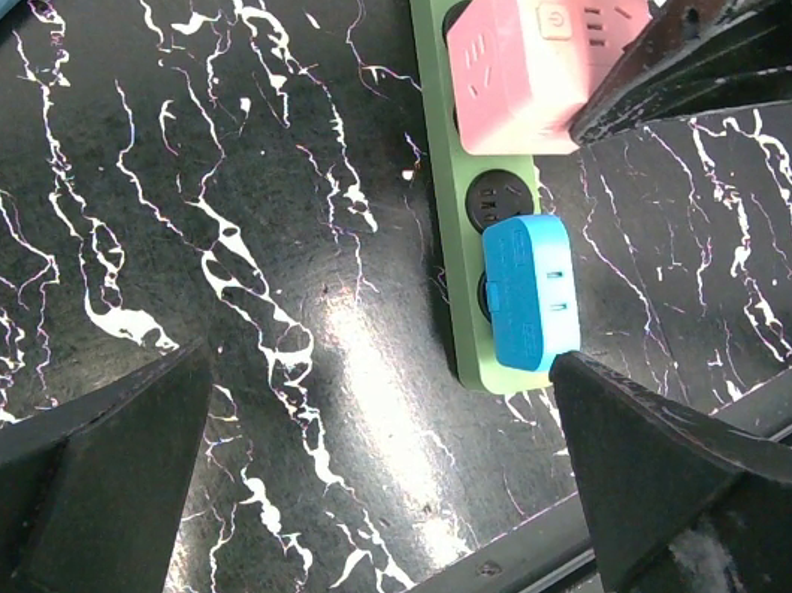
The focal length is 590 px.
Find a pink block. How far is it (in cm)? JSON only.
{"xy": [549, 24], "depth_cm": 20.6}
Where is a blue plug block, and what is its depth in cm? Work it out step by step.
Pixel: (529, 271)
Edge pixels: (522, 217), (540, 370)
Size in pixels = sqrt((540 - 522)^2 + (370 - 217)^2) = 154 px
Physical size: about 6.1 cm
Distance = focal length * physical size / size in pixels = 590 * 6.1 / 154 = 23.4 cm
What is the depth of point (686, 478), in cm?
8.4
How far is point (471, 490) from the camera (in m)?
0.304
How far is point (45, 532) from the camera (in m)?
0.075
